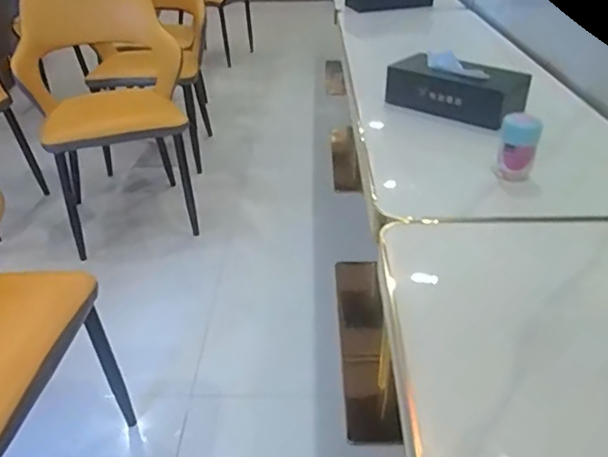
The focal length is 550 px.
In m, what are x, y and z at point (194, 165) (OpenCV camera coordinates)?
(-0.442, -0.254, 2.217)

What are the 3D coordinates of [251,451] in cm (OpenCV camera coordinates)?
(-11.9, 50.4, 124.6)

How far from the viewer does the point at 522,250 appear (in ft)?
1.991

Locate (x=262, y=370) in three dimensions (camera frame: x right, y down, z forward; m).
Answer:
(-0.104, 0.354, 1.372)

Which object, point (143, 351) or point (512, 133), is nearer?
point (512, 133)

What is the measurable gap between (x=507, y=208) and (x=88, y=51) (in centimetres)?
190.8

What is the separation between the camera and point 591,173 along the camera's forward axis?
0.715m

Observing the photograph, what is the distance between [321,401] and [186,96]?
1537 millimetres

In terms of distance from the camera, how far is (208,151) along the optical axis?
2427 millimetres

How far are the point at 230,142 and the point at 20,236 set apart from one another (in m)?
0.964

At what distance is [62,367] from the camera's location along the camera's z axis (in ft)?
3.783

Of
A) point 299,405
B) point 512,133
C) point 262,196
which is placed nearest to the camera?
point 512,133

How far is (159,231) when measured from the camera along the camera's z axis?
188.0 centimetres

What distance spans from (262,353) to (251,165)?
44.61 inches

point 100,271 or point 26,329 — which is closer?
point 26,329

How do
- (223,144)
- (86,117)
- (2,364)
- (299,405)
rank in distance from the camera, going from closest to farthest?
1. (2,364)
2. (299,405)
3. (86,117)
4. (223,144)

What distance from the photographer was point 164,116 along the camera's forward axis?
1.734 m

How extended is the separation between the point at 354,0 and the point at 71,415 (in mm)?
1319

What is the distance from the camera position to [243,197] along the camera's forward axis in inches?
83.96

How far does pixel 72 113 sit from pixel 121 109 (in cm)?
14.5

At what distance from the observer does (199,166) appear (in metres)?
2.285

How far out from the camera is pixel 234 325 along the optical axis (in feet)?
4.910

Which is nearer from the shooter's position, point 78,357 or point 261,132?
point 78,357
